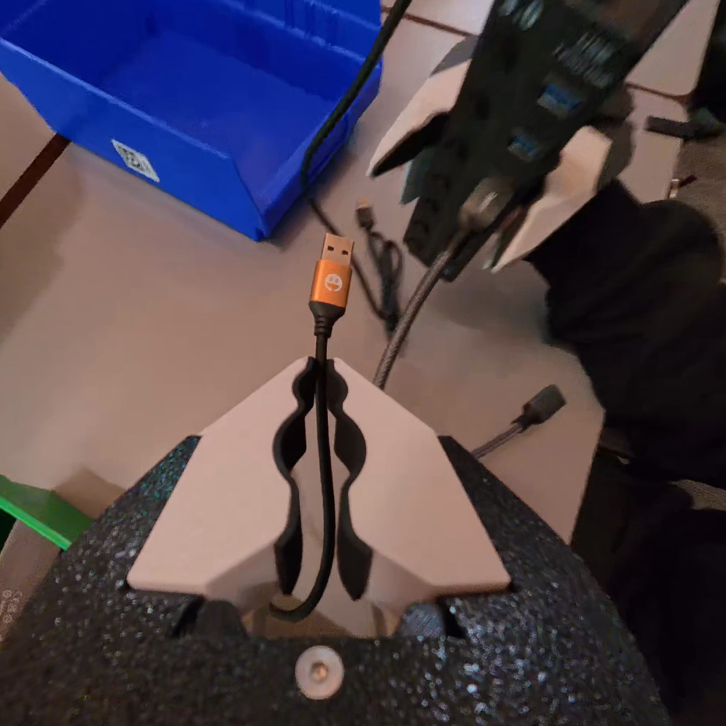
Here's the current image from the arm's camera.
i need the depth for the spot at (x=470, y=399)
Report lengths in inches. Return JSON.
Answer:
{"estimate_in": 13.5}
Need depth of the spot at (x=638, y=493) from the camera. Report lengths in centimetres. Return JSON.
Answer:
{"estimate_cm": 39.0}
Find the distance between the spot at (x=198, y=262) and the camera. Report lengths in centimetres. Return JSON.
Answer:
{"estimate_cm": 36.9}
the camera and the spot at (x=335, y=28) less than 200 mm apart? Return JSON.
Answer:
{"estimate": false}
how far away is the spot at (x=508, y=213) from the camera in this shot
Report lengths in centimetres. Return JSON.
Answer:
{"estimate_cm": 19.8}
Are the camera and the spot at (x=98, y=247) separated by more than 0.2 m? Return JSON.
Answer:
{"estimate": true}
